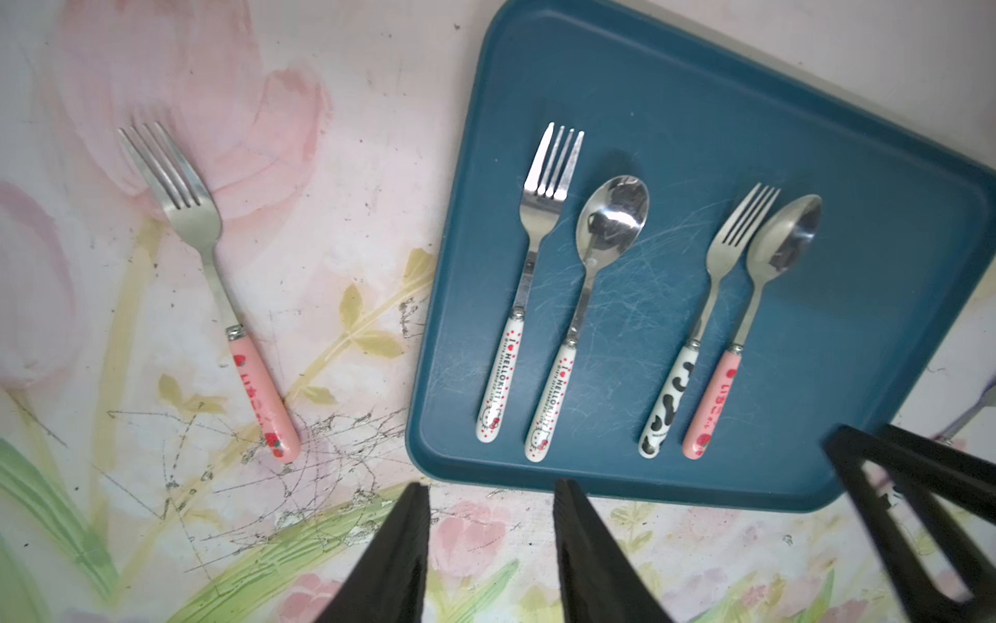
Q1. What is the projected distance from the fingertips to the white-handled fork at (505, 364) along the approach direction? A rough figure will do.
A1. 111 mm

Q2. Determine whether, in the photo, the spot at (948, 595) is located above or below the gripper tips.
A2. below

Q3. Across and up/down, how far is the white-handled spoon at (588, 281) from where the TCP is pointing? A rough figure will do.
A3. right 57 mm, up 5 mm

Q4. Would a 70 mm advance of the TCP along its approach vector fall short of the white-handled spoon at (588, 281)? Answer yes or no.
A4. yes

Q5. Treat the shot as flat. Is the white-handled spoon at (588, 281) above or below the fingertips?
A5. above

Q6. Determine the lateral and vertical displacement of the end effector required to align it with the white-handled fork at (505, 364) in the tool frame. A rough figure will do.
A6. right 7 mm, down 37 mm

